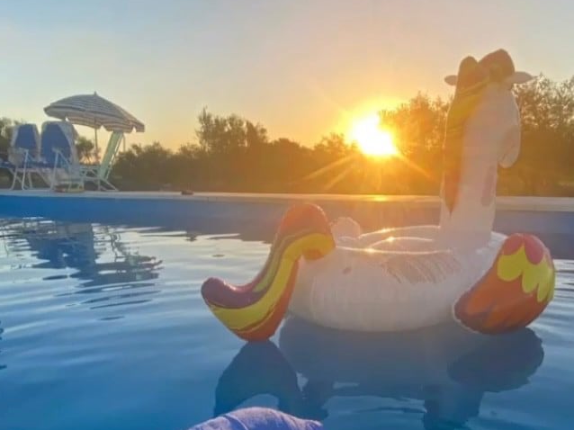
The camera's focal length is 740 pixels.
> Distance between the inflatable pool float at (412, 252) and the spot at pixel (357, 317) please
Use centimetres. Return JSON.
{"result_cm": 50.3}
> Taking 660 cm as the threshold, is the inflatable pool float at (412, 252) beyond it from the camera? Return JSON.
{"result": false}
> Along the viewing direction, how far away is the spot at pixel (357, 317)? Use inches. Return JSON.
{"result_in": 142.7}
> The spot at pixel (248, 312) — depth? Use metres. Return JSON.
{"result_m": 3.449}
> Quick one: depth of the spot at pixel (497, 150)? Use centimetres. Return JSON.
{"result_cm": 396.1}
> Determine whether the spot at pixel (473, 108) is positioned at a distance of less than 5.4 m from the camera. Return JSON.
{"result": true}
